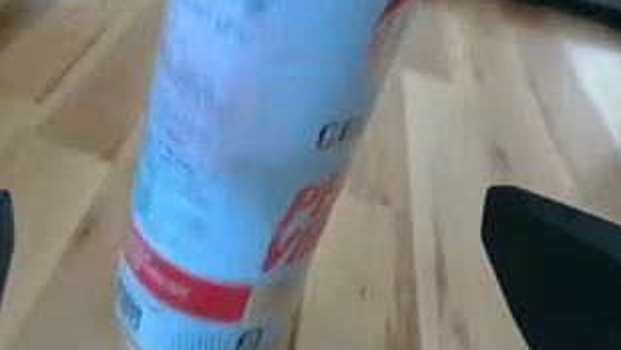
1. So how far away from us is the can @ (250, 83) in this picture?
0.140 m
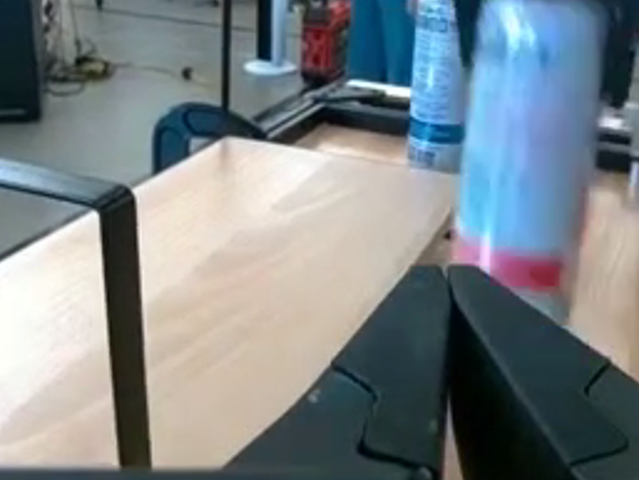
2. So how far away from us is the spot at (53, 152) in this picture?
3.220 m
